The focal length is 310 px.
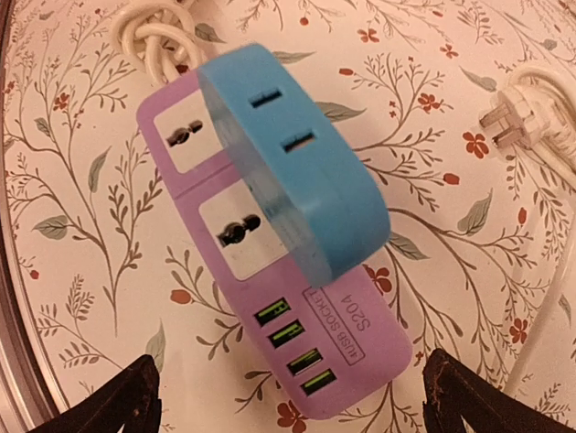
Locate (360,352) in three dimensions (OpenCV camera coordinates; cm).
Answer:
(2.6, 4.8, 10.2)

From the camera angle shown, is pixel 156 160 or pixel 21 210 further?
pixel 21 210

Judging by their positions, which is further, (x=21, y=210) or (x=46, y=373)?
(x=21, y=210)

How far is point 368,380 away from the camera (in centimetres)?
9.9

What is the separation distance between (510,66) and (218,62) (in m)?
0.207

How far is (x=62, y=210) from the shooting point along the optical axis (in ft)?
0.503

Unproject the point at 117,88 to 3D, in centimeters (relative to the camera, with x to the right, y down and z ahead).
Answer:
(-11.1, -8.3, 17.0)

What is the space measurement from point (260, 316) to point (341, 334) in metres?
0.030

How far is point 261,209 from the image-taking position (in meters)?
0.108

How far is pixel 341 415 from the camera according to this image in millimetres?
123

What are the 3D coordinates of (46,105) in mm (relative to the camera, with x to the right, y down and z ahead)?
(-180, -82, 173)

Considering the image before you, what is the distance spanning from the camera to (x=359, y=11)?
174mm

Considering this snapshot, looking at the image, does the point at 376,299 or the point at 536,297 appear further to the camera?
the point at 536,297

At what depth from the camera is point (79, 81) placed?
0.175 metres

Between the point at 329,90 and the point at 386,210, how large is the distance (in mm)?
121

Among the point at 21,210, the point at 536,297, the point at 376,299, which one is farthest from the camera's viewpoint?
the point at 21,210

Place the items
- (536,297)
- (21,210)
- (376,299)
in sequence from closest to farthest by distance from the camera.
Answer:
1. (376,299)
2. (536,297)
3. (21,210)

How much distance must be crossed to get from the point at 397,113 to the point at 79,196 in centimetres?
18.7

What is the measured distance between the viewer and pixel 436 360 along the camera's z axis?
0.284 ft

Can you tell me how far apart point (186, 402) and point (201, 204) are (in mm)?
96

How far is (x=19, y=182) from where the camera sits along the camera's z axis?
0.526 ft

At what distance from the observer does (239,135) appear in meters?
0.069

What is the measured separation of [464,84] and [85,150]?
23.6 cm
